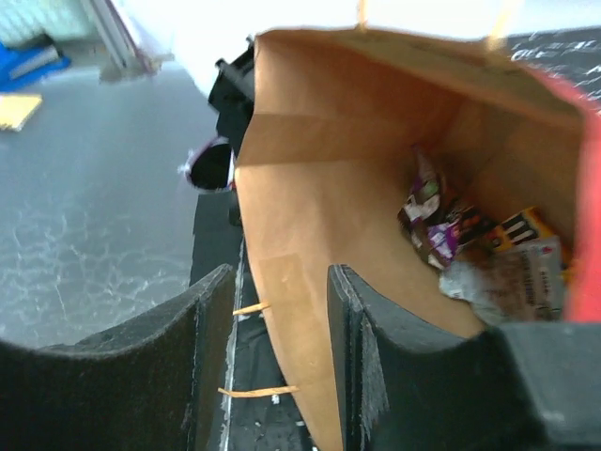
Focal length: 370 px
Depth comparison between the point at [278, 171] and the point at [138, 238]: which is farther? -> Of the point at [278, 171] and the point at [138, 238], the camera is farther from the point at [138, 238].
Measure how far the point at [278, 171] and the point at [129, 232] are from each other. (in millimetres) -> From the point at [278, 171] to the point at [129, 232] it is 218 mm.
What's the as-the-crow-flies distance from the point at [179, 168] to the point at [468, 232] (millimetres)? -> The vector from the point at [179, 168] to the point at [468, 232] has a length of 364 mm.
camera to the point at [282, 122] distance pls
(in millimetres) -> Looking through the camera, the point at [282, 122] is about 298 mm away.
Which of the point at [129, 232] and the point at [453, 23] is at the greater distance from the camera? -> Between the point at [129, 232] and the point at [453, 23], the greater distance from the camera belongs to the point at [453, 23].
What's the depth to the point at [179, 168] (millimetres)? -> The depth of the point at [179, 168] is 495 mm.
